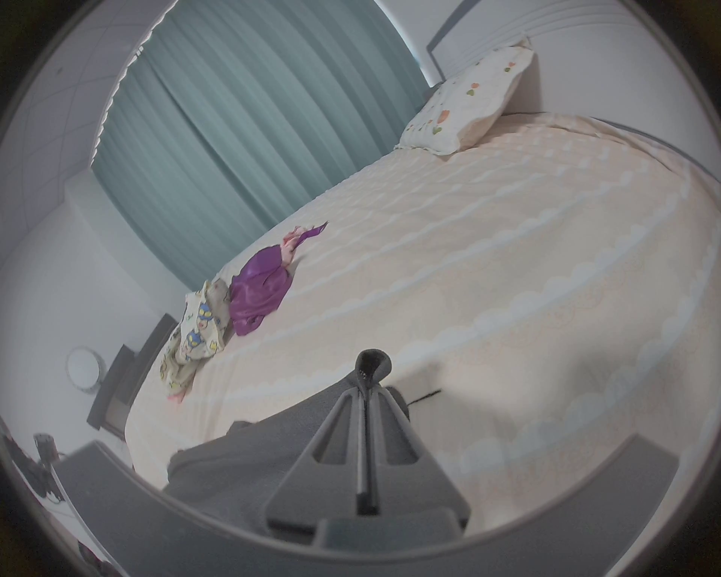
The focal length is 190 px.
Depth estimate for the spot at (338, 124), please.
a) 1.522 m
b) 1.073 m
b) 1.073 m
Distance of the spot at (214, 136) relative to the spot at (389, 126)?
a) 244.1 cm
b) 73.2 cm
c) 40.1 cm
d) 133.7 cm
d) 133.7 cm
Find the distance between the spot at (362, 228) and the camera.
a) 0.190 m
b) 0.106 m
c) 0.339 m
c) 0.339 m
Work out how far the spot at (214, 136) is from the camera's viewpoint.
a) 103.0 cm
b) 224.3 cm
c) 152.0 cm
a) 103.0 cm
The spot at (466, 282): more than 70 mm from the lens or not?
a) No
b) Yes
b) Yes
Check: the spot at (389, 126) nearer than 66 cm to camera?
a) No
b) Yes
a) No
